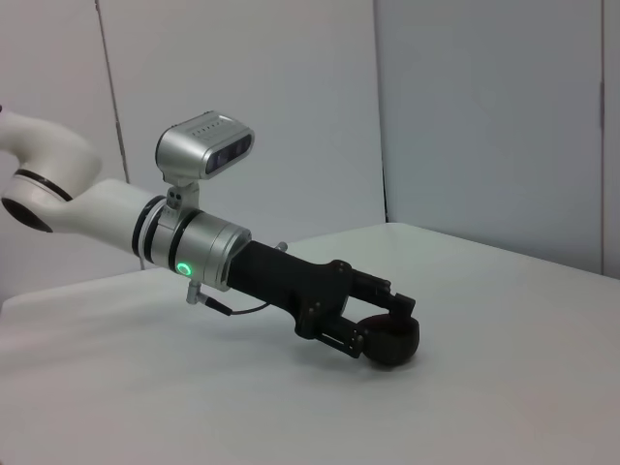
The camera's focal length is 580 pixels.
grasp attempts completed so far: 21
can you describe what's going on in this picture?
a white and silver robot arm with a camera mounted on it is reaching down with a black gripper to a small dark rounded object on a white surface.
ok so point (511,71) and point (267,201), which one is further away from the camera in this shot
Answer in a sentence.
Point (267,201) is more distant.
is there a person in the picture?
no
Tell me if point (316,420) is nearer to the camera than 28 cm.
No
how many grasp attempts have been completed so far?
21 grasp attempts
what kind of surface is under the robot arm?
a plain white tabletop
distance camera the point at (395,339)
A rough figure will do. Answer in a sentence.
Its depth is about 45 cm.
What is the distance between point (511,71) and point (316,420), measured point to point? A rough figure will do. Tell me briefly.
49 cm
